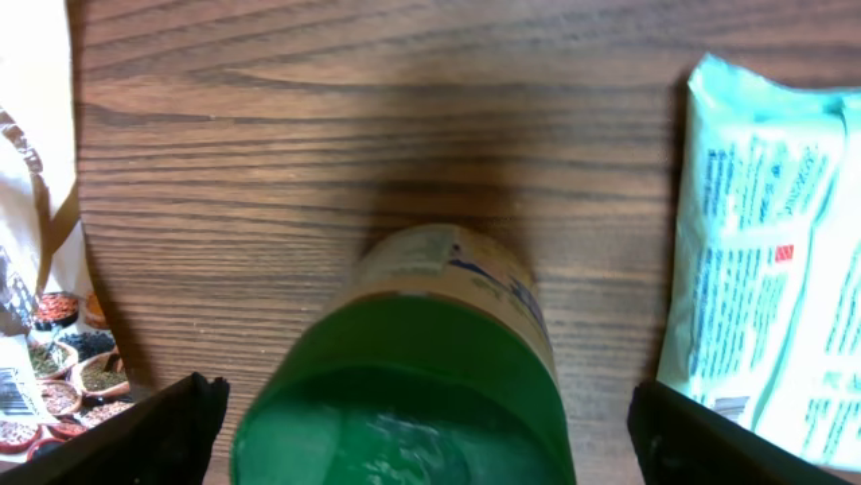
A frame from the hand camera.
**Question:** What horizontal-and-vertical displacement aligns the gripper with the green-lidded jar? Answer in a sentence.
**Answer:** 3 mm left and 20 mm up should do it.

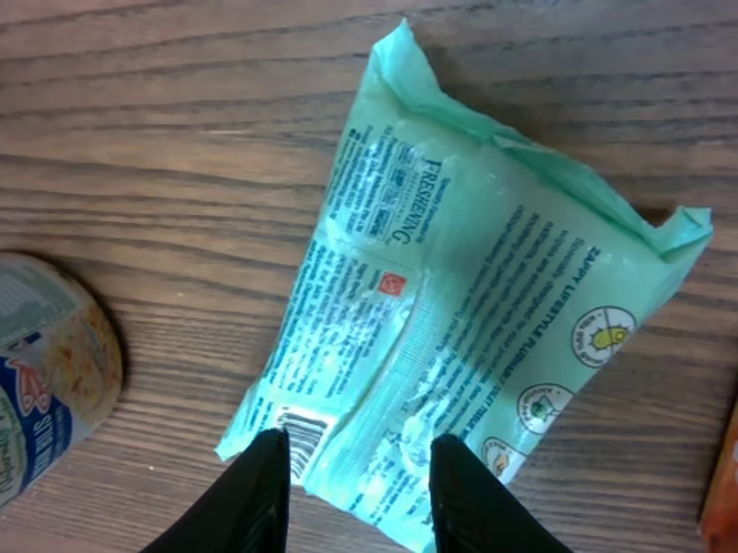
**Question:** What horizontal-and-vertical displacement aligns the gripper with the jar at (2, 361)? Answer in a sentence.
**Answer:** 90 mm left and 1 mm up should do it.

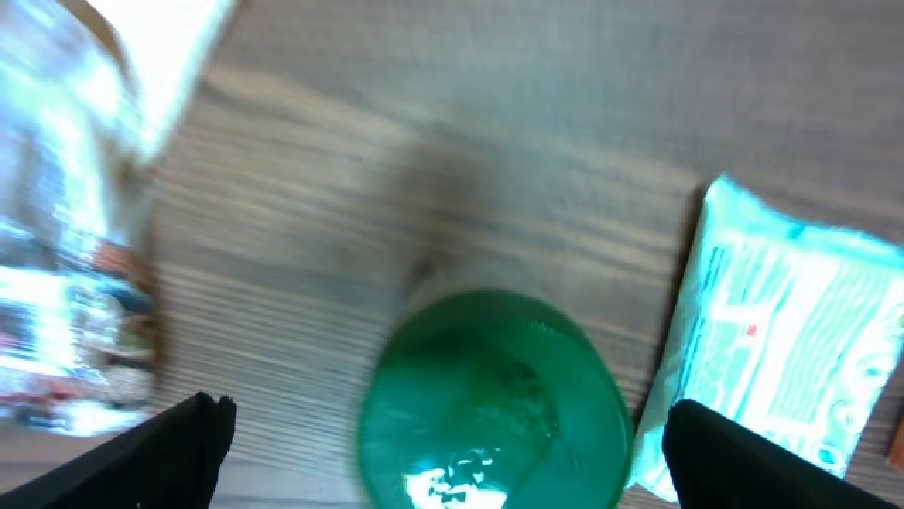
**Question:** What horizontal-and-vertical displacement aligns the gripper with the green-lidded jar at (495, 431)? Answer in a sentence.
**Answer:** 11 mm right and 6 mm down should do it.

